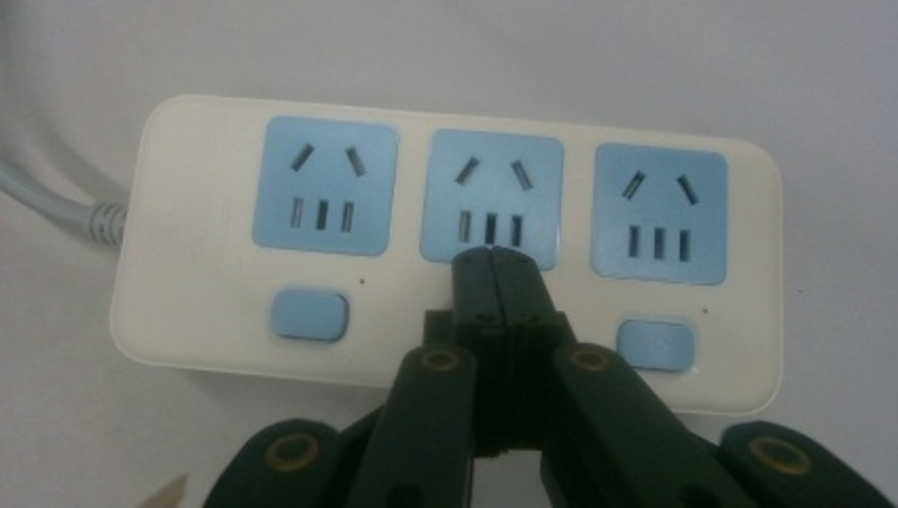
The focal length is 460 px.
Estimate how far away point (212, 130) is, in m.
0.12
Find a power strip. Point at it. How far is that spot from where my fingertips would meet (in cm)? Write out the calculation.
Where the fingertips would meet: at (484, 280), depth ≈ 11.2 cm
Power strip: at (214, 286), depth ≈ 11.2 cm
Forward = object depth − fingertip depth = 11.2 − 11.2 = 0.0 cm
Right of the fingertips ≈ -6.6 cm
Down from the fingertips ≈ 0.2 cm
Distance = √(forward² + right² + down²) = √(0.0² + (-6.6)² + 0.2²) = 6.6 cm
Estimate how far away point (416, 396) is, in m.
0.06
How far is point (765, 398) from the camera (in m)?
0.11
